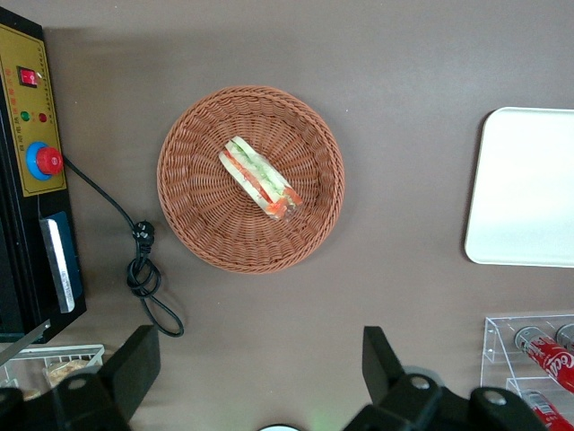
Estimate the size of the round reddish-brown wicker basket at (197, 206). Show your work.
Real span ≈ 29.0 cm
Opposite edges: (251, 86), (251, 273)
Apparent span = 273 − 86 = 187 px
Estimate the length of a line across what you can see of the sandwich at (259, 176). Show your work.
Real span ≈ 5.2 cm
Opposite edges: (244, 191), (272, 166)
Apparent span = √((272 − 244)² + (191 − 166)²) = 38 px
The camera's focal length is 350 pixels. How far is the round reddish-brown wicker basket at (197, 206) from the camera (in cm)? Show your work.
Depth = focal length × real span / apparent span = 350 × 29.0 / 187 = 54.3 cm
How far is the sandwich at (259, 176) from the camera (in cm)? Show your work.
Depth = focal length × real span / apparent span = 350 × 5.2 / 38 = 47.9 cm
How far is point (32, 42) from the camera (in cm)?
51.7
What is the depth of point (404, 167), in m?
0.586
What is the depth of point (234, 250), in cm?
59.4
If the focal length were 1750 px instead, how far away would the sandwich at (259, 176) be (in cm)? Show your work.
Depth = focal length × real span / apparent span = 1750 × 5.2 / 38 = 239.5 cm
